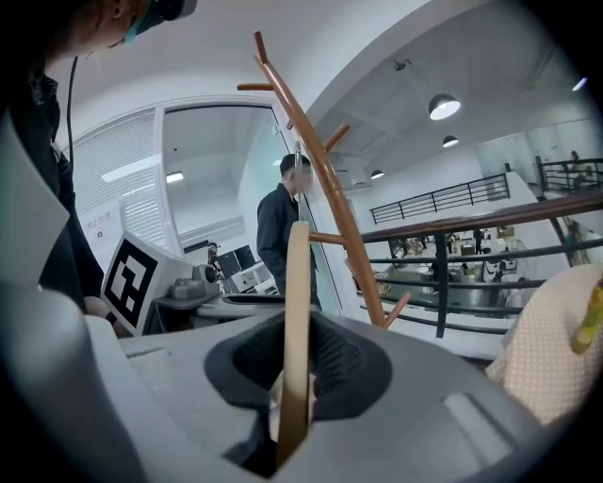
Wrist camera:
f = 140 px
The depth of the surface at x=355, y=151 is 4.66 m.
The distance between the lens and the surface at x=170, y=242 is 0.61 m.
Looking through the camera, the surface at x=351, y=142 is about 4.30 m away.
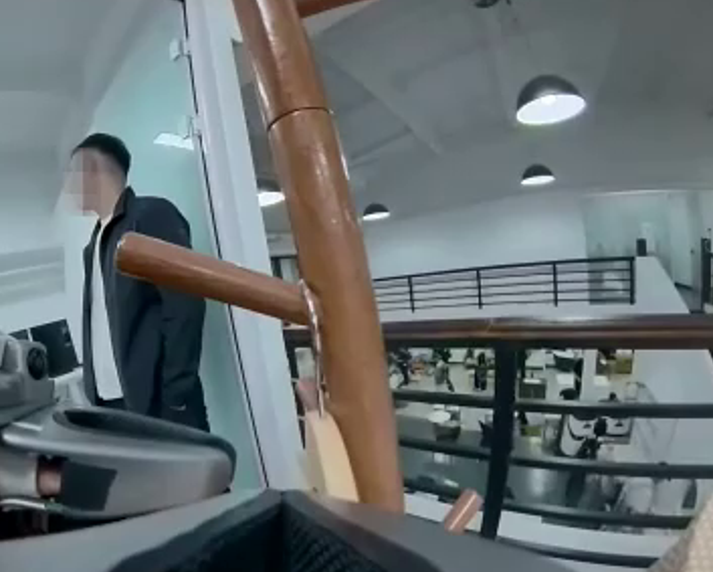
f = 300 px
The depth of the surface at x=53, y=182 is 2.47 m.
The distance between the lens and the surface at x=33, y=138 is 2.10 m.
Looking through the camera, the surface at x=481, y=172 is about 5.91 m away.
